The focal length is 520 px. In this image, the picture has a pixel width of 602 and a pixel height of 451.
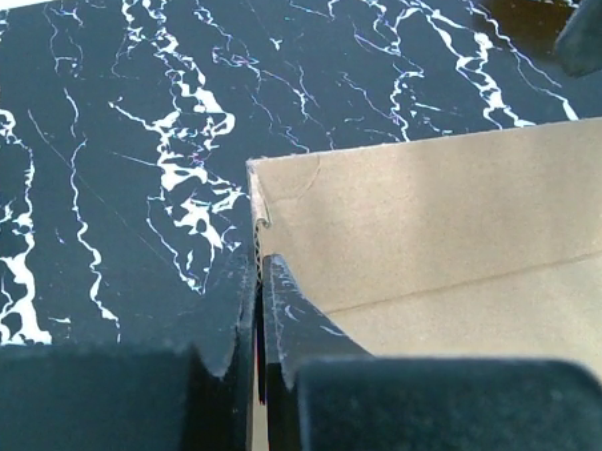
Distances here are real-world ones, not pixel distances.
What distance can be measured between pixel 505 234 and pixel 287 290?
0.138 metres

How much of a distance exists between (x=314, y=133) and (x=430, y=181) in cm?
14.8

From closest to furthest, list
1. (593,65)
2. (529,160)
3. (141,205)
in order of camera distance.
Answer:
(593,65), (529,160), (141,205)

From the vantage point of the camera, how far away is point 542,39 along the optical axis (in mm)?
406

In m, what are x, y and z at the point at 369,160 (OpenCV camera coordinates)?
(0.024, -0.024, 0.188)

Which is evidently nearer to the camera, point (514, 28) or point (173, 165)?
point (173, 165)

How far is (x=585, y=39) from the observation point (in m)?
0.159

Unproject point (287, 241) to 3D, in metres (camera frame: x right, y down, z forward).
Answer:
(-0.005, 0.005, 0.183)

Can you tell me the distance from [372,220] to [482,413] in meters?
0.162

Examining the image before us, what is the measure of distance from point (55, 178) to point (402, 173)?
21.7 centimetres

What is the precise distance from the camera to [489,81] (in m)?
0.372

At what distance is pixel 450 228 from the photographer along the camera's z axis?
0.207 m

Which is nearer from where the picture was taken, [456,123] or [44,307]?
[44,307]

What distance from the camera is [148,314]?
9.99 inches

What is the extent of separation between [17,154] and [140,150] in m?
0.078

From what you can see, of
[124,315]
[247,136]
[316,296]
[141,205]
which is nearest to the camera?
[316,296]

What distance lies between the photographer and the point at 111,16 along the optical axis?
41.2 centimetres

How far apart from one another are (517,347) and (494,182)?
0.067 m

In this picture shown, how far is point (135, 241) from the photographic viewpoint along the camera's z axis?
28.0 cm

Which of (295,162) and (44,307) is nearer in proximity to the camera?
(295,162)

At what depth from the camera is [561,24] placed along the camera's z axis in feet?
1.376

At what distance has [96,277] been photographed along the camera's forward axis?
0.872 ft

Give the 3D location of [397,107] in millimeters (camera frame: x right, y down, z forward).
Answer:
(65, -80, 353)
